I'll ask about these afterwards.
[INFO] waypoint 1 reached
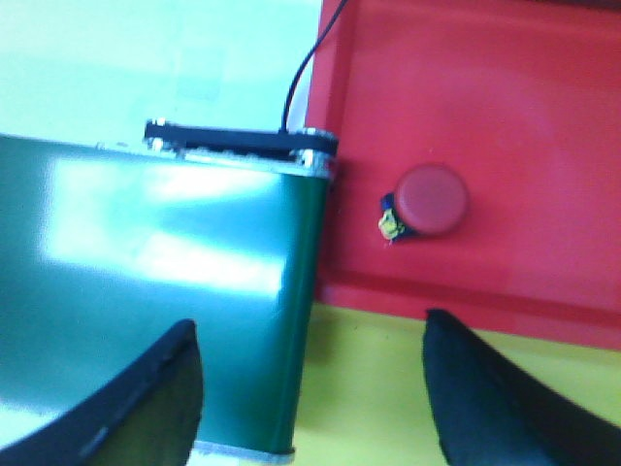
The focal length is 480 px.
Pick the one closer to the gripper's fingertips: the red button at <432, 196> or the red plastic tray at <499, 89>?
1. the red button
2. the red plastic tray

1. the red button

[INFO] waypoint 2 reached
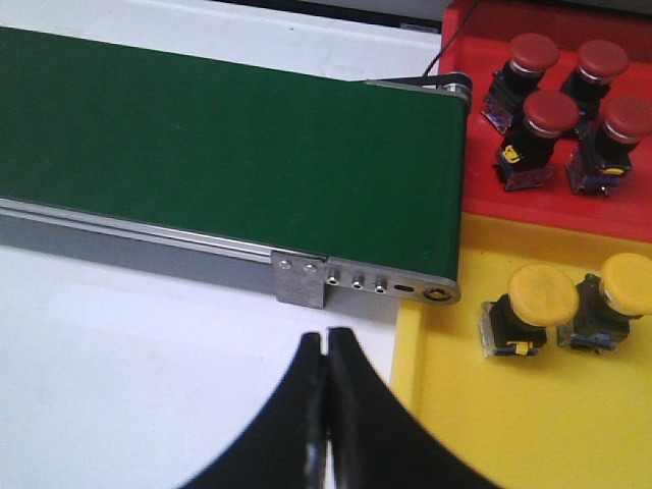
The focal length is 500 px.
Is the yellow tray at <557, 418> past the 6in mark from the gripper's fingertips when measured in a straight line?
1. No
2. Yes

2. Yes

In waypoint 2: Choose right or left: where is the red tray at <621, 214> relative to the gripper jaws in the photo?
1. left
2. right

2. right

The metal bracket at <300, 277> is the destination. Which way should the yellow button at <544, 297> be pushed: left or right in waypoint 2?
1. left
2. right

1. left

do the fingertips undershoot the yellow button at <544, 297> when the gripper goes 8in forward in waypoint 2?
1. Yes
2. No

2. No

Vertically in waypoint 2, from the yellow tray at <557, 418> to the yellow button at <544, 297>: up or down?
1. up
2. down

1. up

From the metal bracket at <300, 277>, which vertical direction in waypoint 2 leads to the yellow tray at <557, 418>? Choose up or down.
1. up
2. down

2. down

